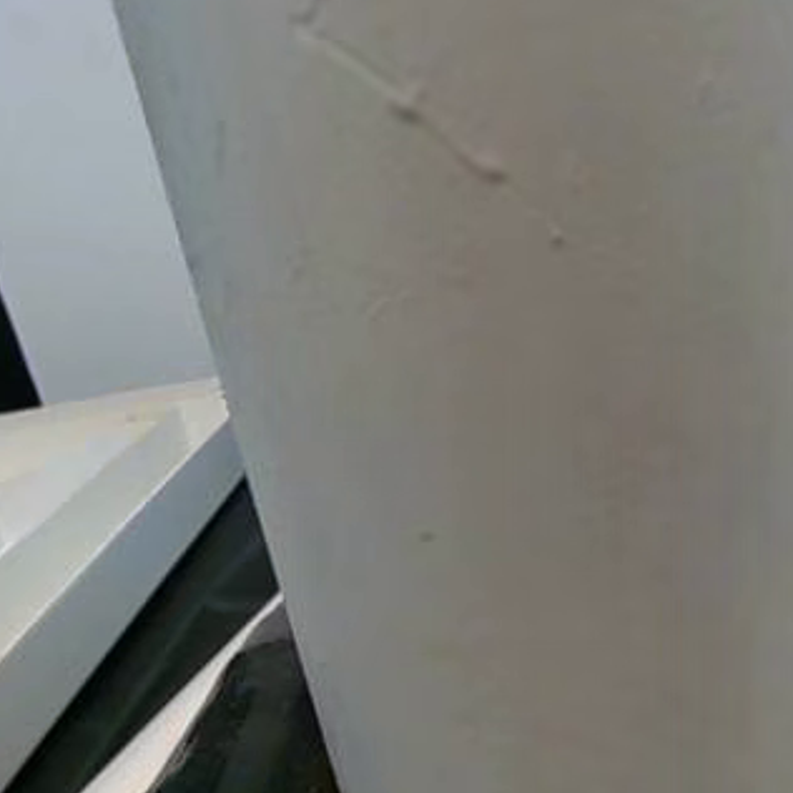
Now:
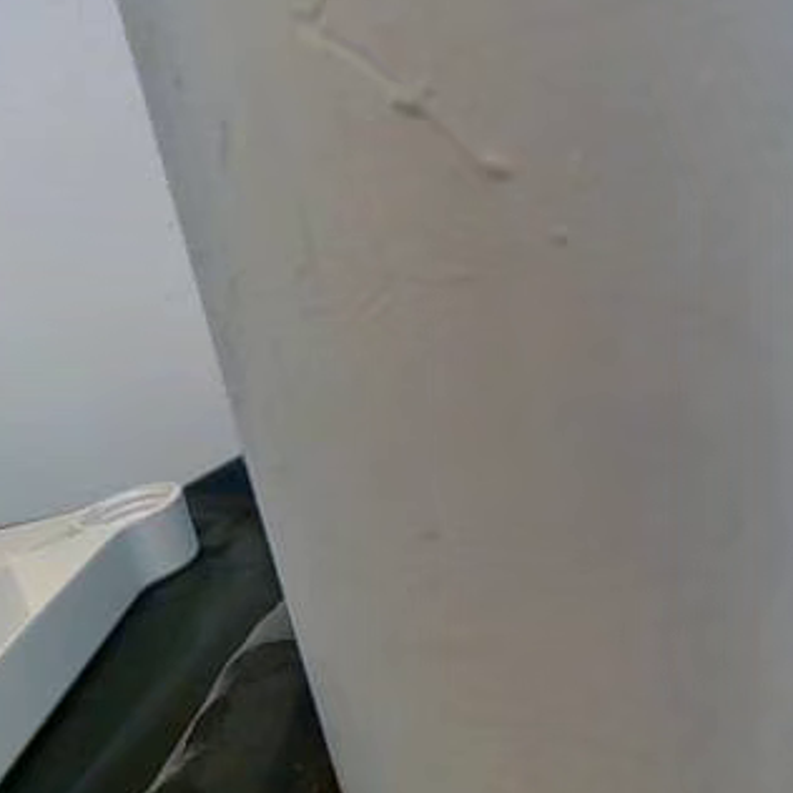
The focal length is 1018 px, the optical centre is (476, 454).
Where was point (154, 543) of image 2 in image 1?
hidden
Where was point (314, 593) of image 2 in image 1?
on the gripper
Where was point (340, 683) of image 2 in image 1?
on the gripper
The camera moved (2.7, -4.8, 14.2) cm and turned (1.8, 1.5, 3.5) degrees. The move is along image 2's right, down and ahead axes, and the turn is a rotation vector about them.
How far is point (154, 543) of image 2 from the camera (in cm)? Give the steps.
In image 1: hidden, so can't triangulate
Depth by eye ≈ 40.6 cm
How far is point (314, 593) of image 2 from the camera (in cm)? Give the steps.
In image 1: it moves with the camera, so can't triangulate
Depth by eye ≈ 6.2 cm
